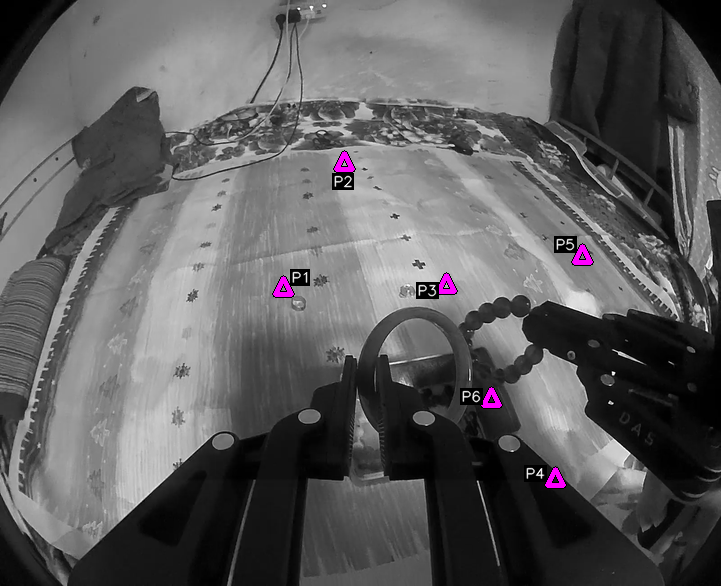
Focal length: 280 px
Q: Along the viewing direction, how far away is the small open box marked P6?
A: 221 millimeters.
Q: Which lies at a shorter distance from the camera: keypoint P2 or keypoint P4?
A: Keypoint P4.
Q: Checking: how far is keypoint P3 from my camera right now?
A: 379 millimeters.
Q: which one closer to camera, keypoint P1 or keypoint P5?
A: Keypoint P1.
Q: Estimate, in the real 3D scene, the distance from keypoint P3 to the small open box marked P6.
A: 193 millimeters.
